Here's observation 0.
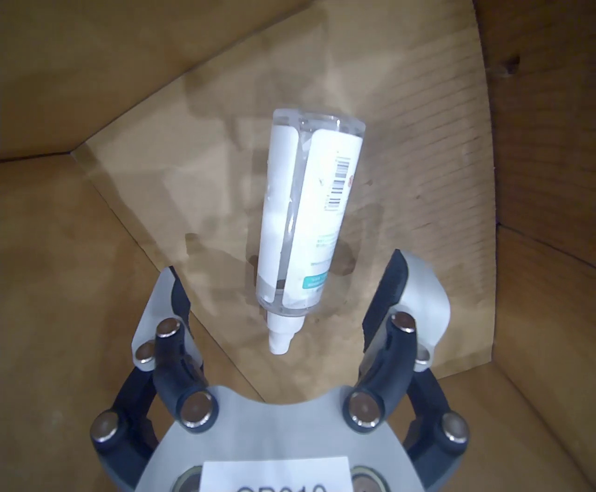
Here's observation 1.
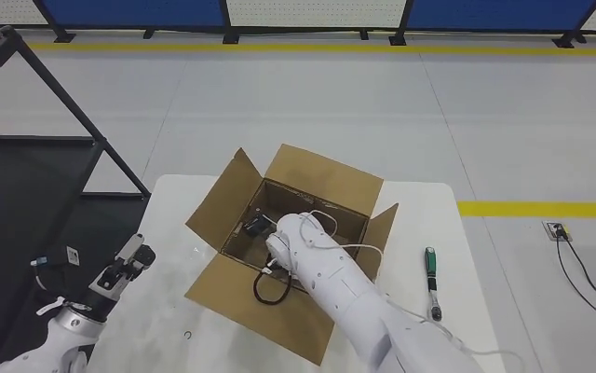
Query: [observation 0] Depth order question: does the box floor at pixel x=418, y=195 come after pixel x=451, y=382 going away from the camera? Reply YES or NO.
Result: NO
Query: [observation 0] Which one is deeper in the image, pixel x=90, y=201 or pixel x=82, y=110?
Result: pixel x=90, y=201
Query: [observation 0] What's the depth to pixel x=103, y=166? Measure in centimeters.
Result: 12.6
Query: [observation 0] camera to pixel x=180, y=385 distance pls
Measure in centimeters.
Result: 6.5
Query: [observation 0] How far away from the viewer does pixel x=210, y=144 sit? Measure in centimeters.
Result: 12.0
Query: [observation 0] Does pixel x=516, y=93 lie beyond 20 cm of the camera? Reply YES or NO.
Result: NO
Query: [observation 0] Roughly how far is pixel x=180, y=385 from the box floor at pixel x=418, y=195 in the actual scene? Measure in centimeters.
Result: 14.7
